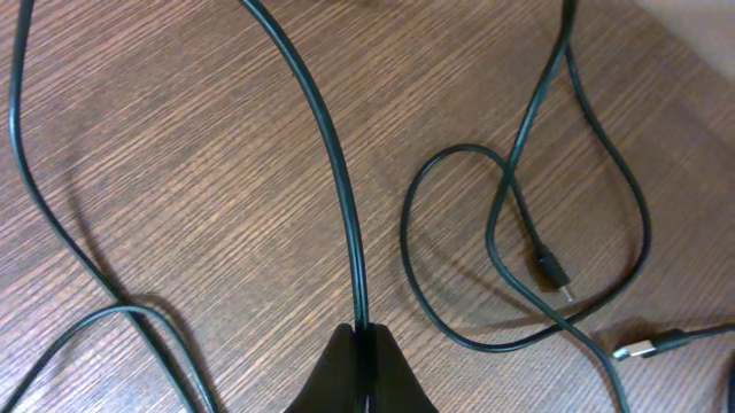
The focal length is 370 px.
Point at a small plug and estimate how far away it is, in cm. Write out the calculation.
Position in the image: (552, 270)
Opposite edges: (539, 248), (570, 300)
Apparent size = √((570 − 539)² + (300 − 248)²) = 61 px
Actual size ≈ 3.0 cm
Depth = focal length × actual size ÷ apparent size = 370 × 3.0 ÷ 61 = 18.2 cm
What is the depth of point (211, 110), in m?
0.19
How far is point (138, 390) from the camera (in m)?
0.16
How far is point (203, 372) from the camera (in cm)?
16.2
